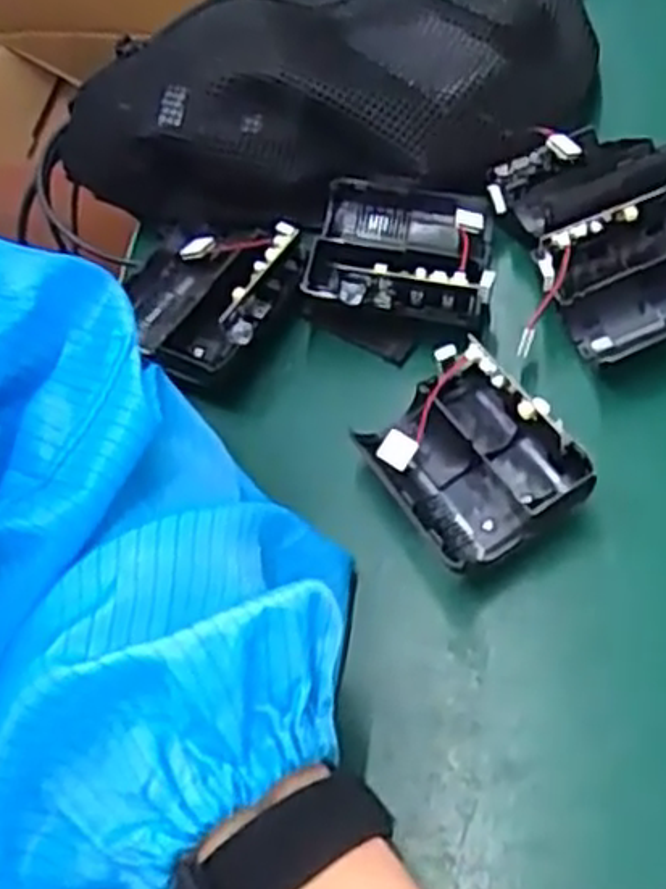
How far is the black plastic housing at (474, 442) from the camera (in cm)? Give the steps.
Edge pixels: (439, 347), (568, 508)
Physical span: about 8.1 cm
Span in pixels = sqrt((568 - 439)^2 + (508 - 347)^2) = 206 px
Focal length: about 1010 px
Distance = focal length * physical span / span in pixels = 1010 * 8.1 / 206 = 39.7 cm
